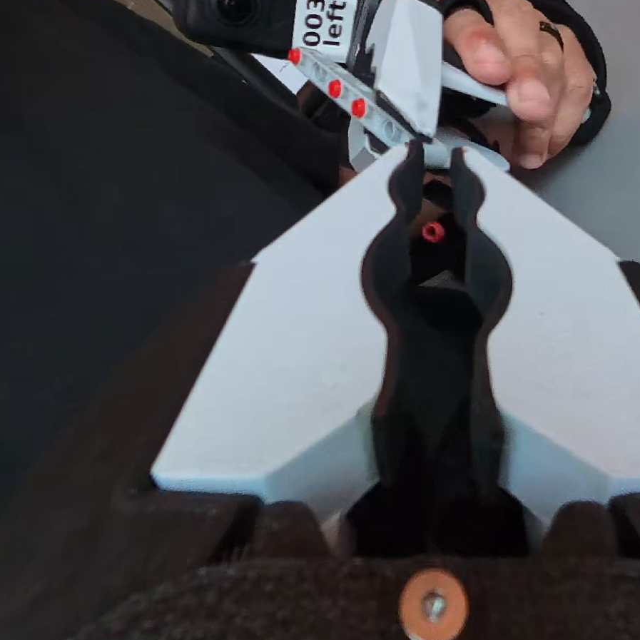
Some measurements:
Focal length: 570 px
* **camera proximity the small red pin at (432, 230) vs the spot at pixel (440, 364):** small red pin at (432, 230)
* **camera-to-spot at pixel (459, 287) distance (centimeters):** 39.3
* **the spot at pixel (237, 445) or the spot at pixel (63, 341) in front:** spot at pixel (237, 445)
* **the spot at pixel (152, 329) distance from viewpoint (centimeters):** 29.8
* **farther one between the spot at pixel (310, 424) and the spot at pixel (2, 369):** spot at pixel (2, 369)
